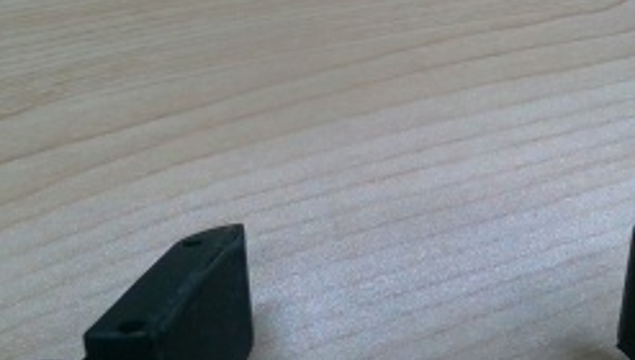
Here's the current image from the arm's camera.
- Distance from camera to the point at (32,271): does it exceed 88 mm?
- Yes.
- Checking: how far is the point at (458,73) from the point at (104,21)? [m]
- Roughly 0.094 m.
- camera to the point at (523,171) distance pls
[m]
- Looks like 0.124 m.
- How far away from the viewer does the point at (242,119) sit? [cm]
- 13.7 cm or so.
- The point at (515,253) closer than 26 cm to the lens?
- Yes.
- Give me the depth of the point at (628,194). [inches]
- About 4.7 in.
